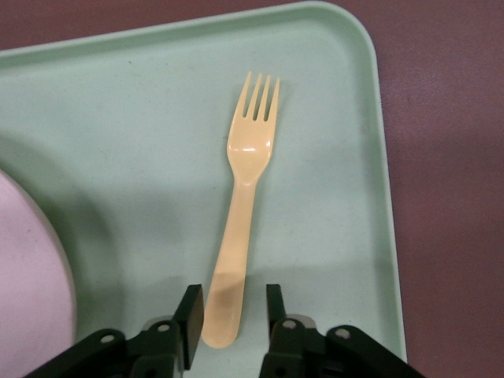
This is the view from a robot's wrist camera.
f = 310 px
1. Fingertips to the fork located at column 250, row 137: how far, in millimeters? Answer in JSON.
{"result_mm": 89}
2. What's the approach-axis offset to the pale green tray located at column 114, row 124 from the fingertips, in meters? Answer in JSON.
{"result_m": 0.022}
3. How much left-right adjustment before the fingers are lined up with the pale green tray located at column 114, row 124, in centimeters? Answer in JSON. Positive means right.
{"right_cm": -6.9}
